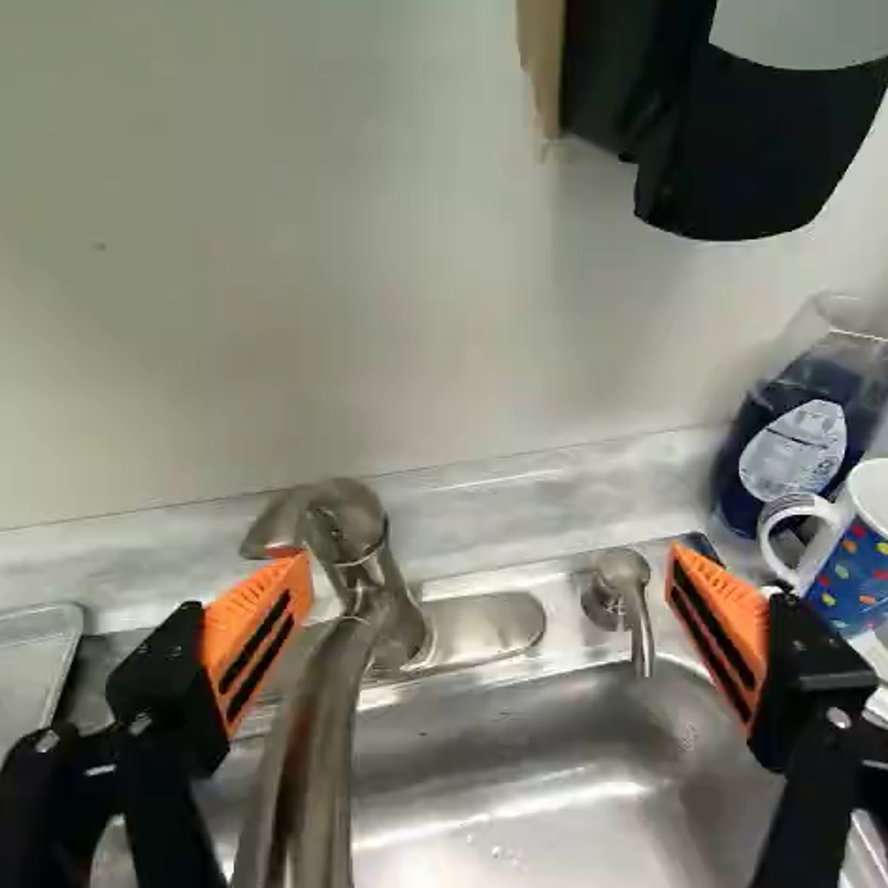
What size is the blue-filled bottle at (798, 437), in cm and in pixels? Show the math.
Actual size ~ 20.8 cm
Endpoints: (742, 534), (876, 302)
Size in pixels = sqrt((876 - 742)**2 + (534 - 302)**2) = 268 px
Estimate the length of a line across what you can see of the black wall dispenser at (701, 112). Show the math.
Actual size ~ 13.0 cm
Endpoints: (562, 112), (875, 112)
Size in pixels = 875 - 562 = 313 px
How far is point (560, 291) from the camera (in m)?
0.30
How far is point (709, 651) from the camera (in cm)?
14.5
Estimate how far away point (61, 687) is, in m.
0.34
